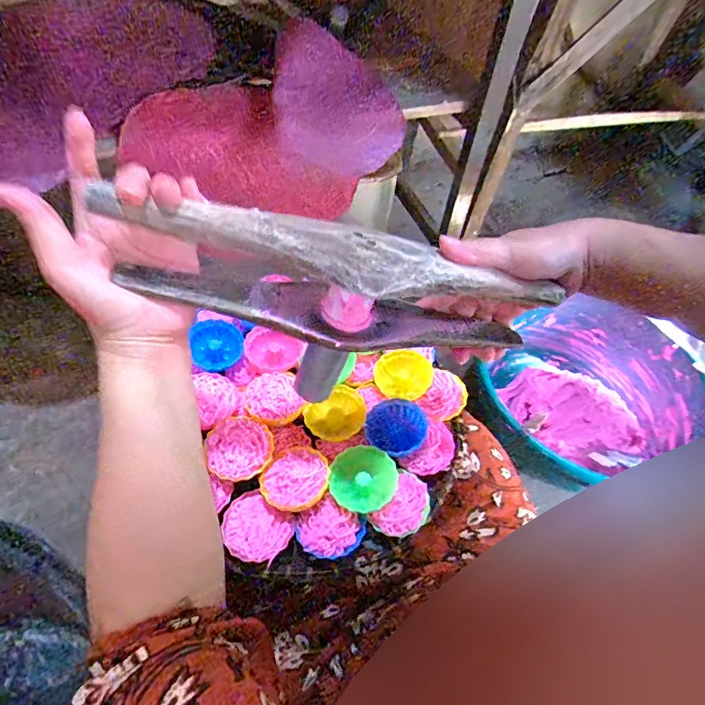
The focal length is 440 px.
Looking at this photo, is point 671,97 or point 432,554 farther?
point 671,97

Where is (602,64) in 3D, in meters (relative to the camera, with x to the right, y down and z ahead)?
(0.833, -0.958, 1.464)

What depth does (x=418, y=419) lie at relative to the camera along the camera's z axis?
439 mm

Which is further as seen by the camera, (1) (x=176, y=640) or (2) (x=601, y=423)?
(2) (x=601, y=423)

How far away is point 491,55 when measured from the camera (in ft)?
2.251

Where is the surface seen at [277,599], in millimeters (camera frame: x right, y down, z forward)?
(-88, 293, 521)

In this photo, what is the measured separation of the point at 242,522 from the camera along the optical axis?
0.386 metres

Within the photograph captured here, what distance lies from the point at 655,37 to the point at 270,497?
1756 mm

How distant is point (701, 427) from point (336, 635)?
2.337 ft

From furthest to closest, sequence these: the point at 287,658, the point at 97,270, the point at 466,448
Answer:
the point at 466,448 > the point at 287,658 > the point at 97,270

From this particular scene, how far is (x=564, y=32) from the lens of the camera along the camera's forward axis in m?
0.704

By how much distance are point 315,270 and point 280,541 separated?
0.803 ft

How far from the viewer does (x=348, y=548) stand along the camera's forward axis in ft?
1.267

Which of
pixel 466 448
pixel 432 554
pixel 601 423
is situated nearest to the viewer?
pixel 432 554

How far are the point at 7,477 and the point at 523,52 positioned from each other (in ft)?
3.839

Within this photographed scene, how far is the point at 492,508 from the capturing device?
22.19 inches

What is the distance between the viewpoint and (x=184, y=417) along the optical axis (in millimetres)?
294

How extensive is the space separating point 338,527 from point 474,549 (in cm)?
23.5

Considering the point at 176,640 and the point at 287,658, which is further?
the point at 287,658

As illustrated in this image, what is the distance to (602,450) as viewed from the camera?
76.4cm

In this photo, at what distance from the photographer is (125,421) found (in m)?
0.275

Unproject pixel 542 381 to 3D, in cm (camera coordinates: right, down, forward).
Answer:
(40.2, 6.1, 92.8)

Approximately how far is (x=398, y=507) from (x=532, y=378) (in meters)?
0.638
